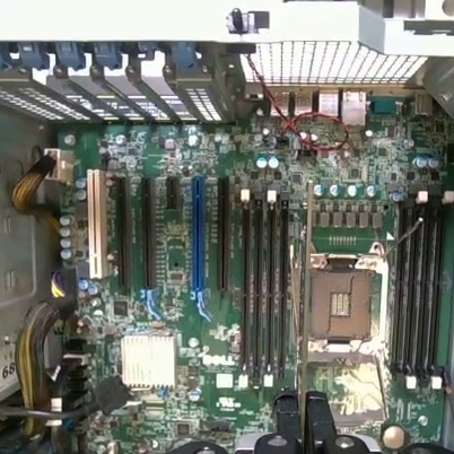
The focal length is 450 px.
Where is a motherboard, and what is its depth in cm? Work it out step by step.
Pixel: (252, 262)
Opposite edges: (77, 282), (451, 271)
Span in the image = √((451 − 77)² + (282 − 271)²) = 374 px
Real span ≈ 30.5 cm
Depth = focal length × real span / span in the image = 450 × 30.5 / 374 = 36.7 cm
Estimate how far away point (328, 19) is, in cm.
19.8
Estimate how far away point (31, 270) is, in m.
0.336
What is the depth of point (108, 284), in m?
0.370
